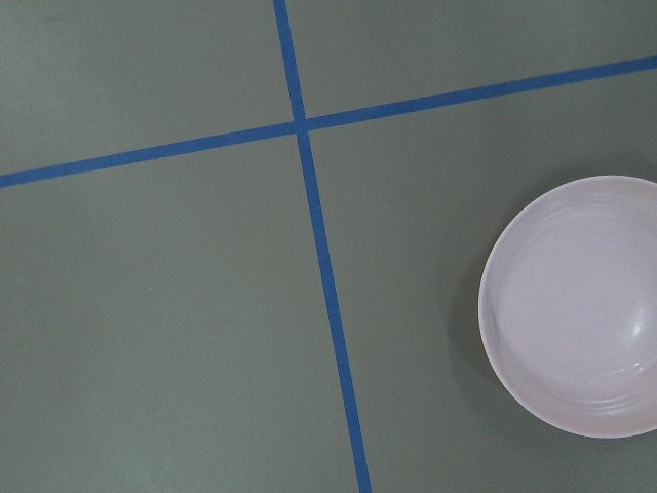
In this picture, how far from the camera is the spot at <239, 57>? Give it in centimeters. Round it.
39
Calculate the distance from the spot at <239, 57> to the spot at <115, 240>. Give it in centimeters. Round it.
18
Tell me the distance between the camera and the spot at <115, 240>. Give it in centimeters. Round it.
40
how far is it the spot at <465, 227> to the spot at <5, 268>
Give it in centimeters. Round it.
39
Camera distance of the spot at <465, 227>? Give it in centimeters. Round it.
39
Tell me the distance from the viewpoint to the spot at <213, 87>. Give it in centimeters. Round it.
39
